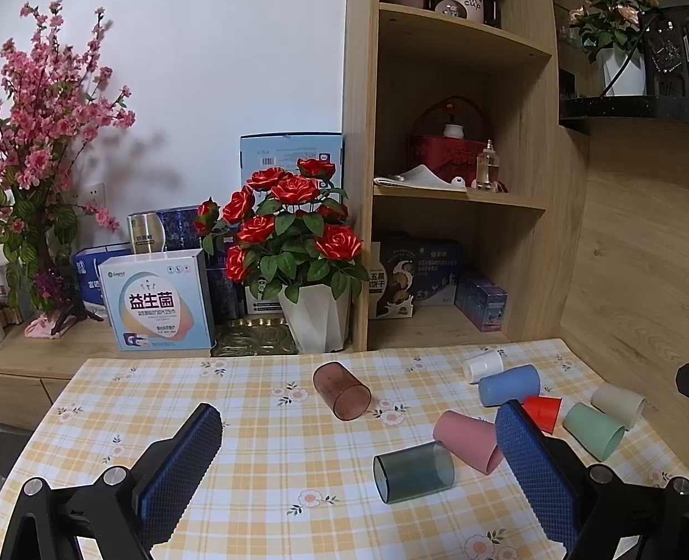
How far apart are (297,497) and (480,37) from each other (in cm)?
90.7

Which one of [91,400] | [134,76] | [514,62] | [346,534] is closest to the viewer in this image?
[346,534]

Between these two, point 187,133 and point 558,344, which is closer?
point 558,344

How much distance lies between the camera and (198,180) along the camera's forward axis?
3.012 feet

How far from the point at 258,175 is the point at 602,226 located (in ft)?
2.499

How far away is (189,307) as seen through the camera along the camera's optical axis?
739 mm

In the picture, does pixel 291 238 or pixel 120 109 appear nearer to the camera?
pixel 291 238

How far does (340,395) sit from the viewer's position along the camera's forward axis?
0.507 meters

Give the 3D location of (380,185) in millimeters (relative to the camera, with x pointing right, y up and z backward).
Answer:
(64, 175, -608)

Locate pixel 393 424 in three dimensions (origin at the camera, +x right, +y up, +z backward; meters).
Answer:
(0.080, -0.238, -0.520)

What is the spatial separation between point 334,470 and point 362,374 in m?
0.250

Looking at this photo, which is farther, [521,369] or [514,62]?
[514,62]

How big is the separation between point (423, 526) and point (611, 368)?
1.904 ft

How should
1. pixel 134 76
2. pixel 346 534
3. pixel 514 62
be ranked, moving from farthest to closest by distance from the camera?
pixel 134 76, pixel 514 62, pixel 346 534

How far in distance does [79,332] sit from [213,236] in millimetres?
641

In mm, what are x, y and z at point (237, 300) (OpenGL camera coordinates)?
(-299, -54, -912)

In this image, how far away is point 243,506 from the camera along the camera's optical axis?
1.169 ft

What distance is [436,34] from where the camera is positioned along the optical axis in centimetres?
58.9

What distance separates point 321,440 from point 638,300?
27.03 inches

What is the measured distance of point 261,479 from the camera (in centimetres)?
40.4

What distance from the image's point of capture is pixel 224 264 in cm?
85.9

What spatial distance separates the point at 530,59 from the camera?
60.9 cm

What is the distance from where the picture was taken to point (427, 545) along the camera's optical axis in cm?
30.4
